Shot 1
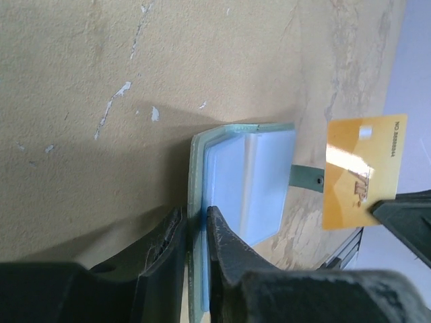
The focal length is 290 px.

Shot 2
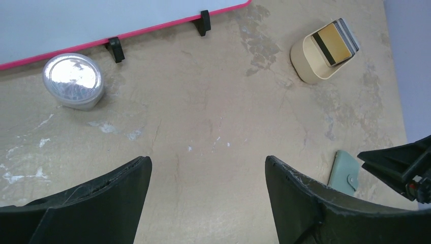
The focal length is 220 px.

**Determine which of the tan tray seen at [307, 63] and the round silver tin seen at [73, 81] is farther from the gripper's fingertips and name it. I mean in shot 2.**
tan tray

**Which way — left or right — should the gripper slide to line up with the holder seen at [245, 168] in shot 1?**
right

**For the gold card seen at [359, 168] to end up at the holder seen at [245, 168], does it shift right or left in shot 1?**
left

